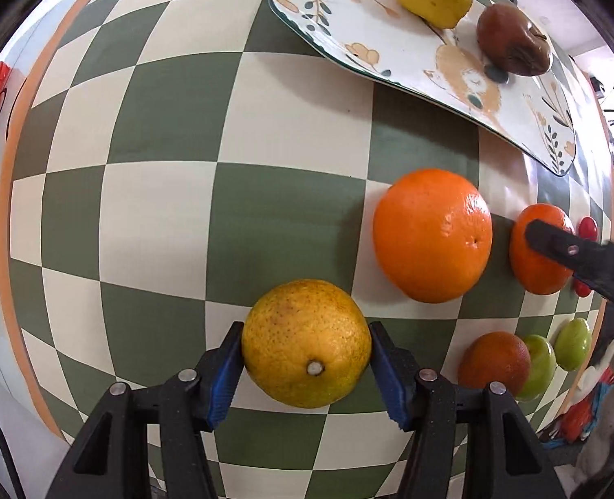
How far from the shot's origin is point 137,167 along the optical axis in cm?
11.5

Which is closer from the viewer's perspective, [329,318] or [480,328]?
[329,318]

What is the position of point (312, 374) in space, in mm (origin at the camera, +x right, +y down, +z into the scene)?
(2, 43, 78)

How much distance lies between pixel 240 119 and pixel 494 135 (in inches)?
6.74

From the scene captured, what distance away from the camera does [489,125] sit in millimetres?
101

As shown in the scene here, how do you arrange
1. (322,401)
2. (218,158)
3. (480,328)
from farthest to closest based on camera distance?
(480,328) > (218,158) > (322,401)

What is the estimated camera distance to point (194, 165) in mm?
118

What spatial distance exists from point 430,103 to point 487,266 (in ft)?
0.38

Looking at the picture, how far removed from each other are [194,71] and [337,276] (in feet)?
0.49

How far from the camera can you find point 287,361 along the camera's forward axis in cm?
8.1

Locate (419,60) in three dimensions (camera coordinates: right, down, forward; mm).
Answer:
(71, -121, 113)

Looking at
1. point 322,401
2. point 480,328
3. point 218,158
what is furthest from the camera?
point 480,328

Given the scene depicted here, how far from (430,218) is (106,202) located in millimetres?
172

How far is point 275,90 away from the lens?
11.7 cm

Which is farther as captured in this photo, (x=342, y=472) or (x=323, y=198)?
(x=342, y=472)

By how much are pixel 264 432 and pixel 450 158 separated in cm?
22.0

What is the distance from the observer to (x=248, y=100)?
0.12 meters

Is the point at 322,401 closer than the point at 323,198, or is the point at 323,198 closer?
the point at 322,401

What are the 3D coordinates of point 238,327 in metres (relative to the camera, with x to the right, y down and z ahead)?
(-0.031, 0.035, 0.107)

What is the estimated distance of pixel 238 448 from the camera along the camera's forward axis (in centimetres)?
14.0

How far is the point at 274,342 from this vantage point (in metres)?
0.09

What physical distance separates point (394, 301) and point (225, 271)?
0.10 metres

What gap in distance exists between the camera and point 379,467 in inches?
6.08
